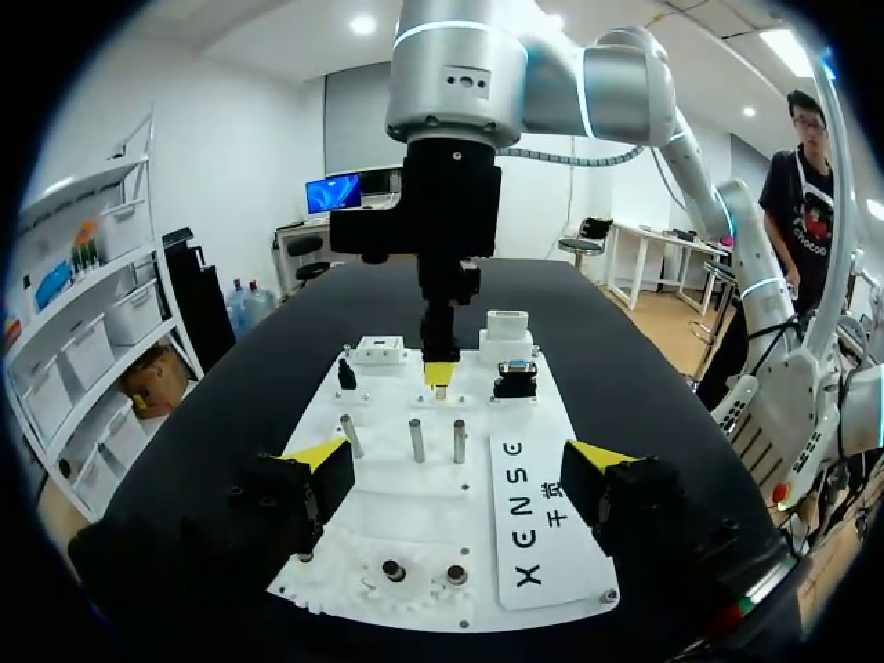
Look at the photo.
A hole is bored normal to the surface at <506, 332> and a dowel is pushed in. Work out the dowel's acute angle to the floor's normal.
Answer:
81°
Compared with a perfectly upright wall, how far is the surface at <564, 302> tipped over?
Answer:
90°
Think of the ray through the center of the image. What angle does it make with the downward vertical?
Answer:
63°
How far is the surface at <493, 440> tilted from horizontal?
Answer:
3°
